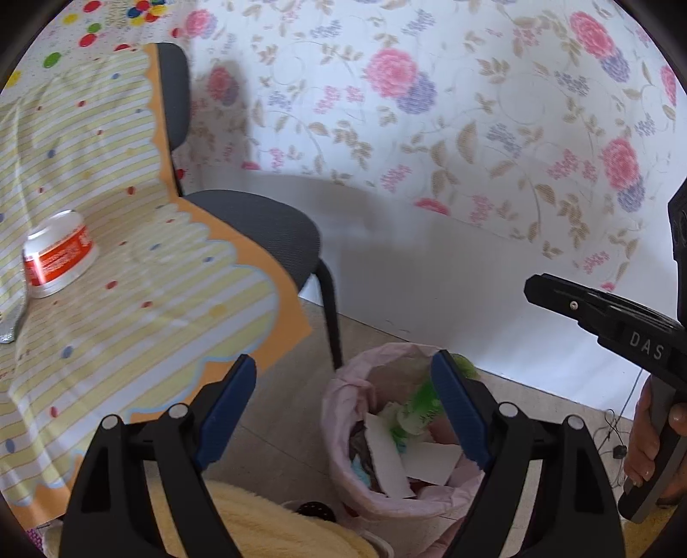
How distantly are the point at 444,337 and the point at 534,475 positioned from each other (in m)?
0.517

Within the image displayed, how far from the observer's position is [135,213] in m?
0.349

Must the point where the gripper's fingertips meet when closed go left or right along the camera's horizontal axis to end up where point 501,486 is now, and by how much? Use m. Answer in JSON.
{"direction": "right", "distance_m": 0.038}

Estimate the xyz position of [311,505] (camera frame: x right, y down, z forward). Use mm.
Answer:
(-55, 379, 347)

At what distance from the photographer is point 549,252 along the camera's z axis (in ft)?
1.431

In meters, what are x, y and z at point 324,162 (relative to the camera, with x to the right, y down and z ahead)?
(-0.043, -0.296, 0.566)

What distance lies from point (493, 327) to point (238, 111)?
901 mm

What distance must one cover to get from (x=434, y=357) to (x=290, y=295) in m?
0.158

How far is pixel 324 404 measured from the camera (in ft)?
1.105

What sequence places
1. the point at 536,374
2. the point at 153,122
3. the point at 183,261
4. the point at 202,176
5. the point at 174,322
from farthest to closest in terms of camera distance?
the point at 202,176
the point at 536,374
the point at 153,122
the point at 183,261
the point at 174,322

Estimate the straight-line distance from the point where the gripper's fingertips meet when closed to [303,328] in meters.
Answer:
0.125

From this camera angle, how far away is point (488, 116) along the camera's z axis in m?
0.354

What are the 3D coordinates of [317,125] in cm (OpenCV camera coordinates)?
(-5.9, -37.0, 51.3)

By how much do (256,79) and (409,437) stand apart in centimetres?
84.9

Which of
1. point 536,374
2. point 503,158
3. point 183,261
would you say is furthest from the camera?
point 536,374

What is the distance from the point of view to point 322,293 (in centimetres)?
33.0

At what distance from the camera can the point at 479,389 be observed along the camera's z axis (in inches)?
3.21

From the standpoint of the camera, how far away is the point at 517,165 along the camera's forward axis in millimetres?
380

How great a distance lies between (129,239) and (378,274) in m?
0.568

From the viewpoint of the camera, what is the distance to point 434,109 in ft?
1.291

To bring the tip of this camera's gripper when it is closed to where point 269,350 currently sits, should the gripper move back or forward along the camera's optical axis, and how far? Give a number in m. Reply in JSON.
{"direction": "forward", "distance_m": 0.088}

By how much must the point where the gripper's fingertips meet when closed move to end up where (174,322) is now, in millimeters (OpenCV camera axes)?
(-138, -8, 53)

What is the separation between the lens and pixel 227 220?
305 mm

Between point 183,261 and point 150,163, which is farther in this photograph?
point 150,163

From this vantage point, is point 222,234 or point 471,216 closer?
point 222,234

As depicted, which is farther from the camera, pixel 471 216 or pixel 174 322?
pixel 471 216

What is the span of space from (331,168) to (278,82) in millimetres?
268
